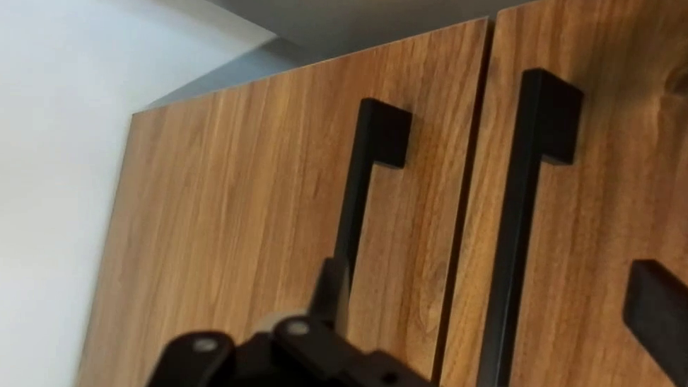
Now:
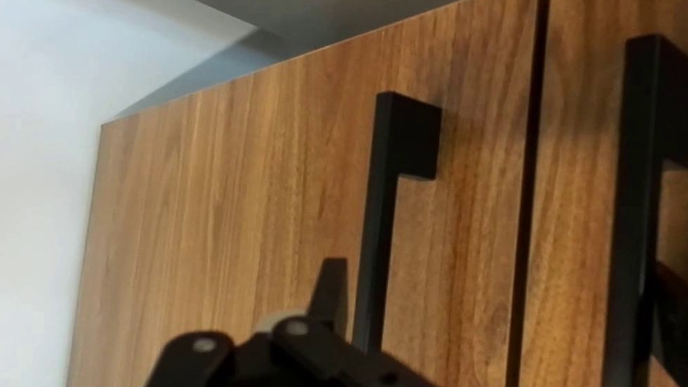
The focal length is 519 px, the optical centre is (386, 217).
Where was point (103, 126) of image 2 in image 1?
[134, 115]
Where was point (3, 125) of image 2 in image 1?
[48, 108]
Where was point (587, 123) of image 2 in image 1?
[509, 130]
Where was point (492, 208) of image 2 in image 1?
[441, 191]
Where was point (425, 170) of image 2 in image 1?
[397, 160]
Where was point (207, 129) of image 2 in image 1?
[227, 121]
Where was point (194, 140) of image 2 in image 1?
[215, 130]
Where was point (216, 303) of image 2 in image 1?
[224, 270]
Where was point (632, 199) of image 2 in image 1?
[517, 179]
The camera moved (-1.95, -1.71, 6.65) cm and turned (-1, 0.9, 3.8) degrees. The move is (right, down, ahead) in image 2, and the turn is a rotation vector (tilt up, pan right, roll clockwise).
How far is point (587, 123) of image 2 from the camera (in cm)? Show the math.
Same point in image 1: (509, 130)
Lens distortion: small
Corrected for the turn = (509, 130) rotated by (1, -0.9, -3.8) degrees = (494, 113)
Parallax in x = 494 - 587 = -93 px
Pixels from centre = 494 - 386 = 108 px
Depth = (focal length * move right - pixels from centre * move ahead) / parallax = (519 * (-1.95) - 108 * 6.65) / (-93) = (-1012.05 - 718.2) / (-93) = -1730.25 / (-93) = 18.6 cm
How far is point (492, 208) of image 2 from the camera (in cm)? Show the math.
Same point in image 1: (441, 191)
Lens distortion: small
Corrected for the turn = (441, 191) rotated by (1, -0.9, -3.8) degrees = (431, 179)
Parallax in x = 431 - 492 = -61 px
Pixels from centre = 431 - 386 = 45 px
Depth = (focal length * move right - pixels from centre * move ahead) / parallax = (519 * (-1.95) - 45 * 6.65) / (-61) = (-1012.05 - 299.25) / (-61) = -1311.3 / (-61) = 21.5 cm
